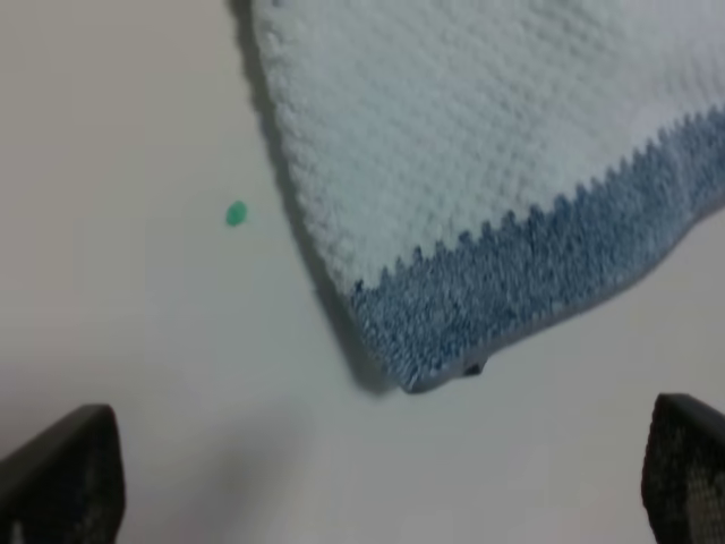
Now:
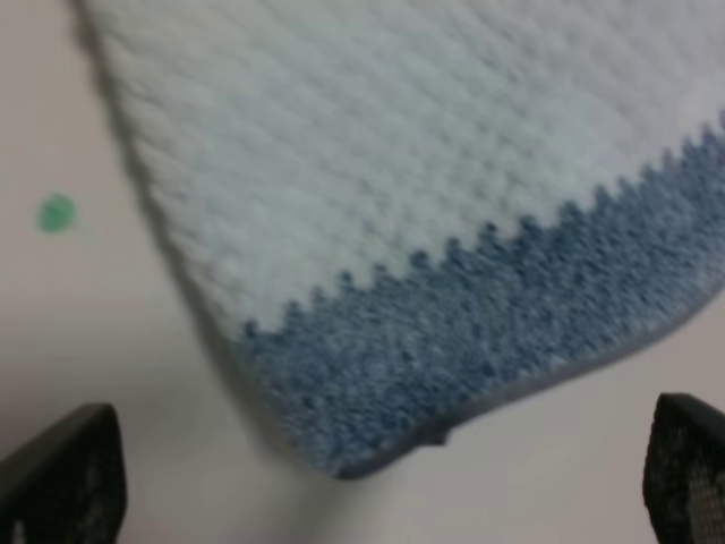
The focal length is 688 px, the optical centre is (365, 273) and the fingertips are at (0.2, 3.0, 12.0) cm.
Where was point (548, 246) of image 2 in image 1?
[548, 225]
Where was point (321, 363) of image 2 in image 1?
[401, 310]
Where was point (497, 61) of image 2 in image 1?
[509, 105]
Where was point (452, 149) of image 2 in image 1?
[482, 163]
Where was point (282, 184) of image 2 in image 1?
[378, 189]
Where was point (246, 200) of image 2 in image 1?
[357, 200]
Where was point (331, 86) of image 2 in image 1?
[406, 125]
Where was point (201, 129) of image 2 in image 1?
[333, 156]
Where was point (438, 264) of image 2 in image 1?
[477, 240]
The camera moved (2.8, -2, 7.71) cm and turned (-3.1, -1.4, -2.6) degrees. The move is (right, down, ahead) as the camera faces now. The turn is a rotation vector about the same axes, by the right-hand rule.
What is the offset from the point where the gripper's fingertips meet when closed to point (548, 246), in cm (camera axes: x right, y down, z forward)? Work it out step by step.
Match in image 1: (548, 225)
Lens distortion: small
Corrected for the turn = (548, 225) rotated by (3.1, 1.4, 2.6) degrees = (570, 196)
Shift in y = 196 - 246 = -50 px
Pixels from centre = 196 - 273 = -77 px
Depth = (focal length * move down - pixels from centre * move ahead) / shift = (688 * (-2) - (-77) * 7.71) / (-50) = (-1376 - (-593.67)) / (-50) = -782.33 / (-50) = 15.6 cm
Right of the camera = (x - centre x) * depth / focal length = (548 - 365) * 15.6 / 688 = 4.1 cm
Down from the camera = (y - centre y) * depth / focal length = (246 - 273) * 15.6 / 688 = -0.6 cm
Offset = (right, down, depth) - fingertips = (4.1, -0.6, 15.6) - (0.2, 3.0, 12.0) = (3.9, -3.6, 3.6) cm
Is that point where the fingertips would close? no
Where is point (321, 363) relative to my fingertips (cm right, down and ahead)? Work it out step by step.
Match in image 1: (401, 310)
Lens distortion: small
Corrected for the turn = (401, 310) rotated by (3.1, 1.4, 2.6) degrees = (417, 275)
Shift in x = 417 - 321 = 96 px
Pixels from centre = 417 - 365 = 52 px
Depth = (focal length * move right - pixels from centre * move ahead) / shift = (688 * 2.8 - 52 * 7.71) / 96 = (1926.4 - 400.92) / 96 = 1525.48 / 96 = 15.9 cm
Right of the camera = (x - centre x) * depth / focal length = (321 - 365) * 15.9 / 688 = -1.0 cm
Down from the camera = (y - centre y) * depth / focal length = (363 - 273) * 15.9 / 688 = 2.1 cm
Offset = (right, down, depth) - fingertips = (-1.0, 2.1, 15.9) - (0.2, 3.0, 12.0) = (-1.2, -0.9, 3.9) cm
Is that point where the fingertips would close? no
